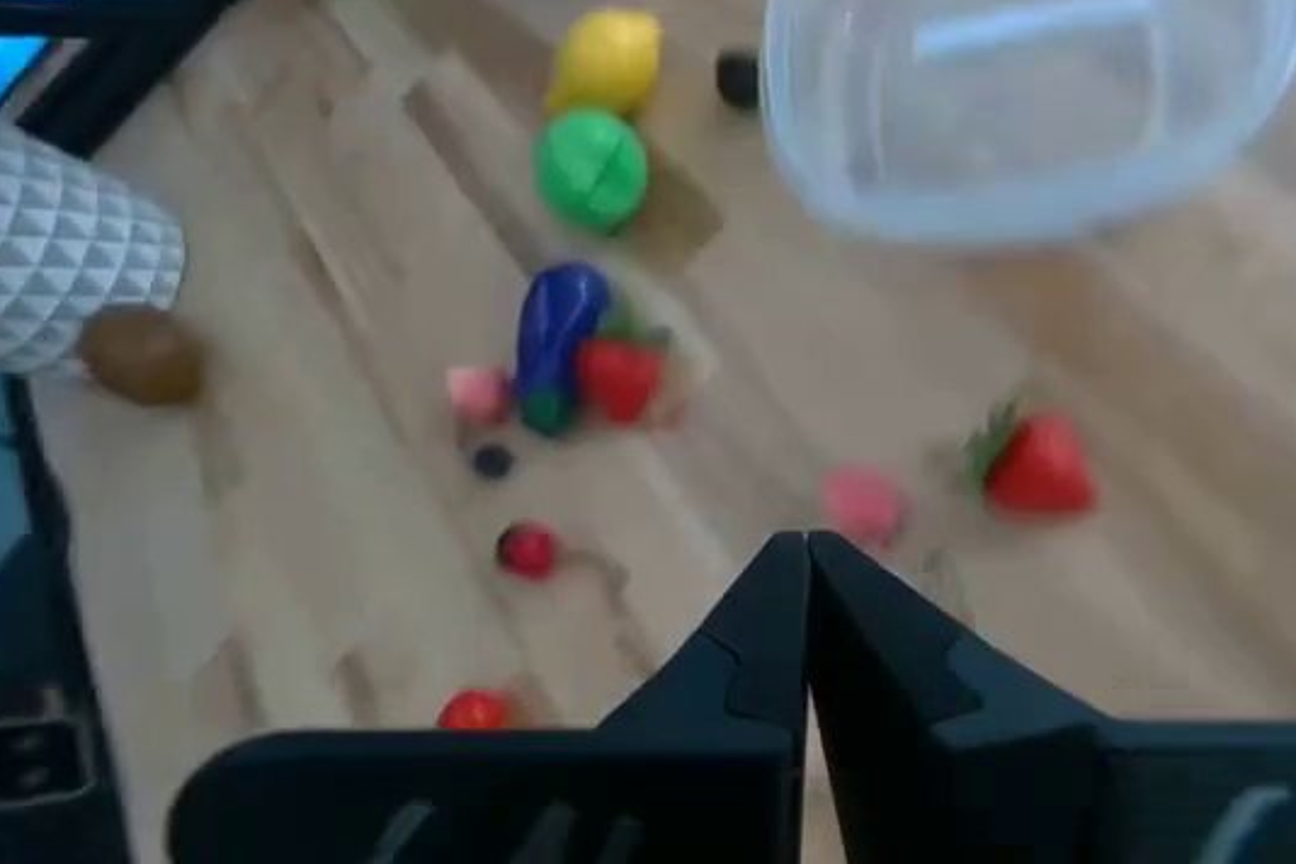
Dragging the mouse pointer from the red toy strawberry at (1027, 455) to the small red strawberry at (525, 544) in this image, which way would it move, left or right?

left

If your gaze crosses the photo side to side and lands on the small red strawberry at (525, 544) later than the red toy strawberry at (1027, 455), which edge is it heading toward, right or left?

left

